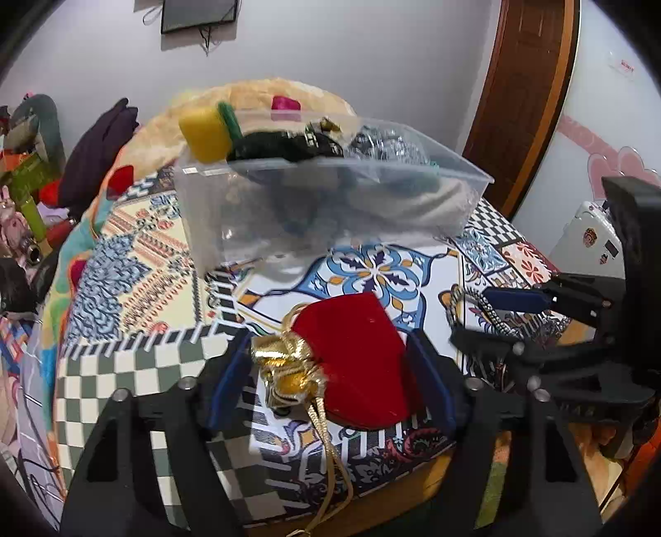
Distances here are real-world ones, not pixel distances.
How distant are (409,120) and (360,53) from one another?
67.6 centimetres

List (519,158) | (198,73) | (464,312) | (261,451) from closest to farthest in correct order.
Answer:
(261,451)
(464,312)
(198,73)
(519,158)

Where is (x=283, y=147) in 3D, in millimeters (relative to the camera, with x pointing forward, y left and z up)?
(124, 25, 64)

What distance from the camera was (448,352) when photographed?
14.4 centimetres

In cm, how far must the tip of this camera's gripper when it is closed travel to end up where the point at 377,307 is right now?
3.0

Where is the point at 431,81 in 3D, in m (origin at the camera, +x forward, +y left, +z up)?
(1.415, -0.745, 1.382)

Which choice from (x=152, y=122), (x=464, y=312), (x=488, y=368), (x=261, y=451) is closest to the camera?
(x=261, y=451)

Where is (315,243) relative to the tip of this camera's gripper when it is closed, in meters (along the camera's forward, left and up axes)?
(0.054, 0.012, 0.051)

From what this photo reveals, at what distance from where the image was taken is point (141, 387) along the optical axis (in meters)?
0.096

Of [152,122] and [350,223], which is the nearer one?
[350,223]

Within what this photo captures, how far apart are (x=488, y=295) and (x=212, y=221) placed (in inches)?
7.97

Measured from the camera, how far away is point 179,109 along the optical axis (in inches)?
20.37

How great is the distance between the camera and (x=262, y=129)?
0.243 m

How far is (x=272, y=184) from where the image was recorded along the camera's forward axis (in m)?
0.133

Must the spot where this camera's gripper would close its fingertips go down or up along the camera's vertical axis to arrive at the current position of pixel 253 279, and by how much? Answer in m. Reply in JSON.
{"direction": "up", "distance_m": 0.026}

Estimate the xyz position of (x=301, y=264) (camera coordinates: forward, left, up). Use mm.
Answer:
(181, 21, 1)

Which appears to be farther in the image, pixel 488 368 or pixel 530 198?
pixel 530 198

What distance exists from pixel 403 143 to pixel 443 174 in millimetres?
49

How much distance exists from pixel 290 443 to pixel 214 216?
126 mm

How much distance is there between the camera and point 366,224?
18.9cm

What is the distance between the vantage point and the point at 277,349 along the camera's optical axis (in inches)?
4.06

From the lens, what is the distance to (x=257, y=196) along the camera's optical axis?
5.34 inches

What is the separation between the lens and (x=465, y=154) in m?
1.913

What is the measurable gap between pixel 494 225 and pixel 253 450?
0.364 meters

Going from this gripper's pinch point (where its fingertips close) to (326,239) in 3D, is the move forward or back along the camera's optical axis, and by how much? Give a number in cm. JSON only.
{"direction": "forward", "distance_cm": 5.5}

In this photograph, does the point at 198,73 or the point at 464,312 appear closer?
the point at 464,312

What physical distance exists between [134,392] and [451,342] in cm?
19.5
